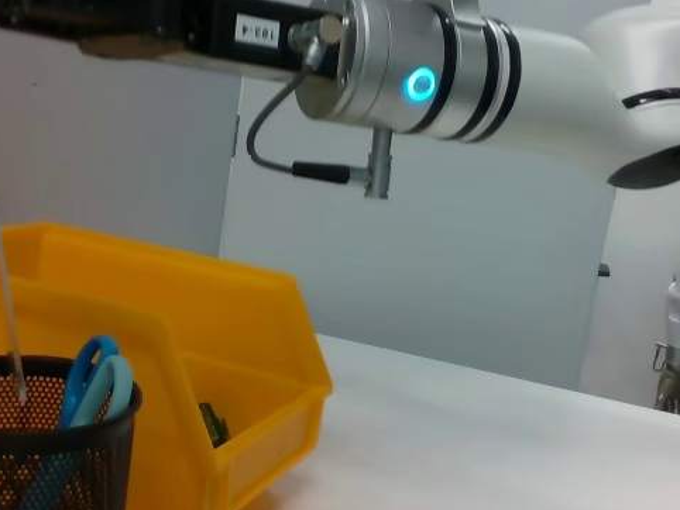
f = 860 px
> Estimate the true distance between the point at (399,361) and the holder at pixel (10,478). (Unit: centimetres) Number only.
53.9
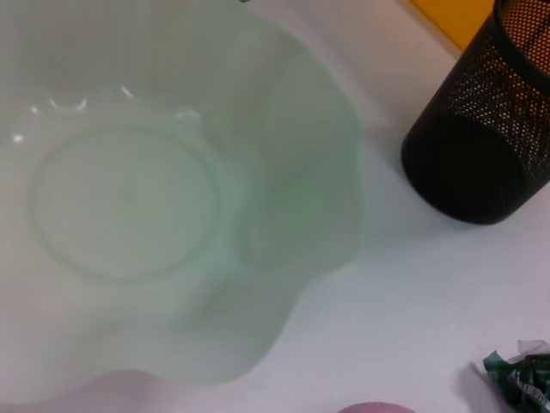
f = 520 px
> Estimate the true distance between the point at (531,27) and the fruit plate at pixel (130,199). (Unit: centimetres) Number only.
23.4
